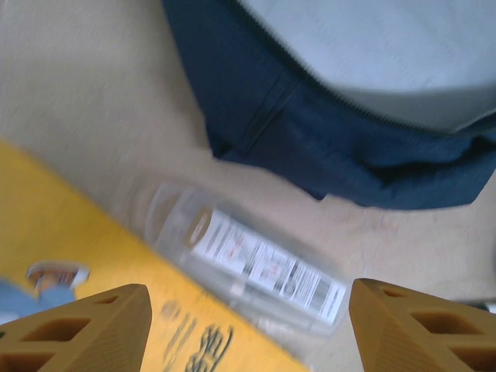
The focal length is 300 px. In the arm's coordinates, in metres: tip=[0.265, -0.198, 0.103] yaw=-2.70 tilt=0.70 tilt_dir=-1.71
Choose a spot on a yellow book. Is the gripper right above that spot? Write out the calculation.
Yellow book: at (70, 248)
Where the gripper would land: (188, 261)
Gap right in the picture ~ -0.055 m
Gap up in the picture ~ 0.010 m
Picture right, in the arm's axes = (cos(yaw), sin(yaw)) = (cos(-2.70), sin(-2.70)) = (-0.904, -0.427)
Picture up, in the arm's axes = (-sin(yaw), cos(yaw)) = (0.427, -0.904)
Move = gap right * picture right + gap up * picture up = -0.055 * (-0.904, -0.427) + 0.010 * (0.427, -0.904) = (0.054, 0.014) m
Goal = tip + move = (0.265, -0.198) + (0.054, 0.014) = (0.319, -0.184) m
Distance to move = sqrt(0.054**2 + 0.014**2) = 0.056 m
Lined up (within 0.02 m)? 0.056 >= 0.02, so no
